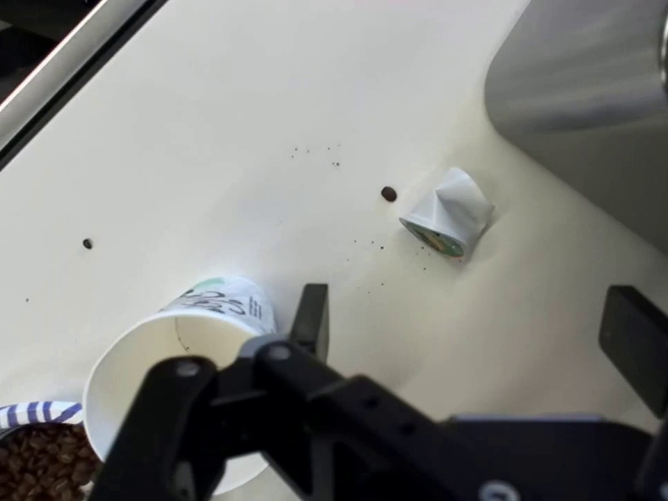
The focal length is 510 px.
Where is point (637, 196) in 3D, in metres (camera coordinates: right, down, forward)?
(0.156, -0.028, 0.253)

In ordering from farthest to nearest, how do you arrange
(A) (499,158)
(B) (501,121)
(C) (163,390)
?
(A) (499,158)
(B) (501,121)
(C) (163,390)

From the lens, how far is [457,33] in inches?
12.03

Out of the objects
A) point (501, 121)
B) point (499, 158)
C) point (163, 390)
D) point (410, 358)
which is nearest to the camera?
point (163, 390)

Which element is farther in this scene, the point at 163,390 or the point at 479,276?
the point at 479,276

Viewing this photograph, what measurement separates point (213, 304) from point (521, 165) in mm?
214

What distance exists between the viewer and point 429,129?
31.7 centimetres

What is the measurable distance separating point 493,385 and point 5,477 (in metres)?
0.32

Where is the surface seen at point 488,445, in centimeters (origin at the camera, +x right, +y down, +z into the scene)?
(2.7, 3.4, 8.7)

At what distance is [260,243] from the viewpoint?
326 mm

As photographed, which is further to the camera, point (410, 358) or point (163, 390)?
point (410, 358)

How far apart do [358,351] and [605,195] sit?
18.4 cm

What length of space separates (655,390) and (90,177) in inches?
11.94

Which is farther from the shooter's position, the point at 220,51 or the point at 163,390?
the point at 220,51

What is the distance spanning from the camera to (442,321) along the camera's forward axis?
1.131 feet

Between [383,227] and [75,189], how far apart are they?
0.19m

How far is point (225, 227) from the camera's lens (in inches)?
12.70

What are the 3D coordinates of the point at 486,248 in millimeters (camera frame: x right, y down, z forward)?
(102, -2, 336)

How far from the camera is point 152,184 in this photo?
0.32 meters

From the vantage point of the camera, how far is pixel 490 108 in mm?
308

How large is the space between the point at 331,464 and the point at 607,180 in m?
0.23

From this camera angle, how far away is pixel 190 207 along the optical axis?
1.045ft

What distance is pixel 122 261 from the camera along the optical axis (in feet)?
1.06
